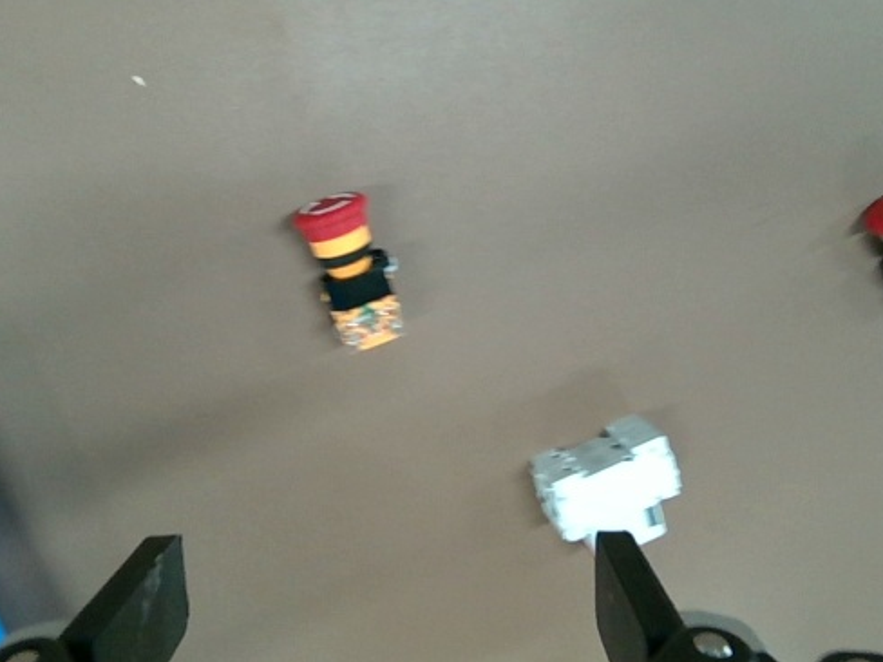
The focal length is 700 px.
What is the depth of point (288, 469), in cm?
40.1
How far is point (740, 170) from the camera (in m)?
0.43
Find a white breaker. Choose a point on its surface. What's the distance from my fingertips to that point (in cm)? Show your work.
Where the fingertips would meet: pixel (390, 545), depth ~ 16.4 cm
White breaker: pixel (603, 485), depth ~ 41.2 cm
Forward = object depth - fingertip depth = 41.2 - 16.4 = 24.8 cm
Right of the fingertips ~ 10.9 cm
Down from the fingertips ~ 5.5 cm
Straight-line distance = sqrt(forward**2 + right**2 + down**2) = sqrt(24.8**2 + 10.9**2 + 5.5**2) = 27.6 cm
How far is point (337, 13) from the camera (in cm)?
35.1
